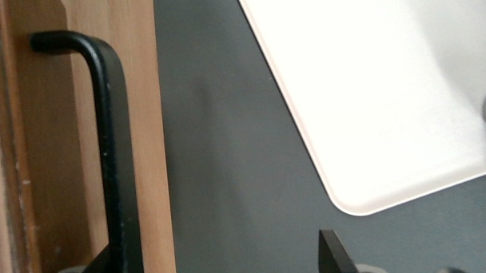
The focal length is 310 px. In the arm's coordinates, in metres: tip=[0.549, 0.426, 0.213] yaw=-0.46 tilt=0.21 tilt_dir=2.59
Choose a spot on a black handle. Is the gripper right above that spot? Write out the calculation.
Black handle: at (113, 177)
Where the gripper would land: (277, 152)
Error right in the image ≈ -0.028 m
Error up in the image ≈ 0.041 m, ignoring height (the point only appears below the landing spot because of the viewpoint)
Image right, in the arm's axes = (cos(yaw), sin(yaw)) = (cos(-0.46), sin(-0.46)) = (0.896, -0.444)
Image up, in the arm's axes = (-sin(yaw), cos(yaw)) = (0.444, 0.896)
Move = error right × image right + error up × image up = -0.028 × (0.896, -0.444) + 0.041 × (0.444, 0.896) = (-0.007, 0.049) m
New position = tip + move = (0.549, 0.426) + (-0.007, 0.049) = (0.542, 0.475) m
Length of the move = √((-0.007)² + 0.049²) = 0.049 m
Lined up (within 0.02 m)? 0.049 ≥ 0.02, so no
